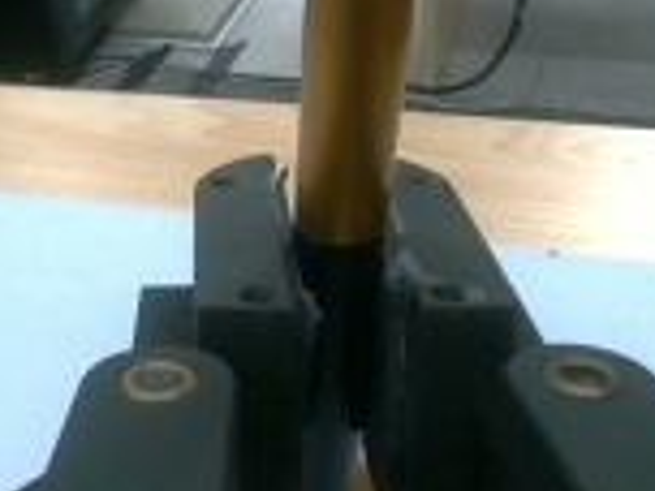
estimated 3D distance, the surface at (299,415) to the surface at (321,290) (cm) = 1.8
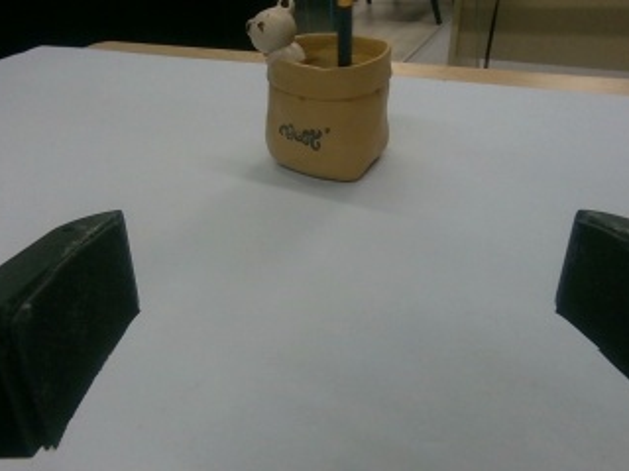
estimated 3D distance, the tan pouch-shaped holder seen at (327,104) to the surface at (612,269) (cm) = 20.5
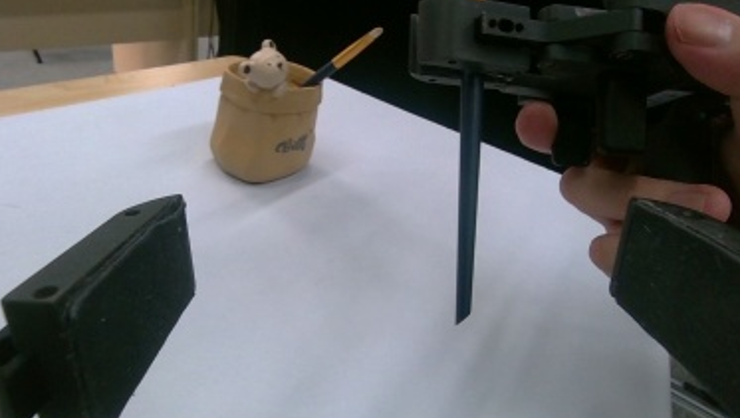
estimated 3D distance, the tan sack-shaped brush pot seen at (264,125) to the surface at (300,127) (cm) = 3.0
